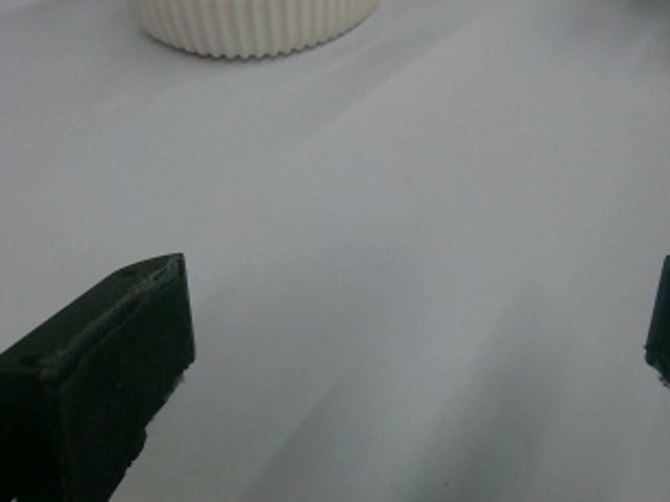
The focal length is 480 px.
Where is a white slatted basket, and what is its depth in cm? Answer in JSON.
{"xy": [219, 16], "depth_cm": 21.9}
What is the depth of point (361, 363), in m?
0.14
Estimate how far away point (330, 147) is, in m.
0.20
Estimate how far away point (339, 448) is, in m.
0.13
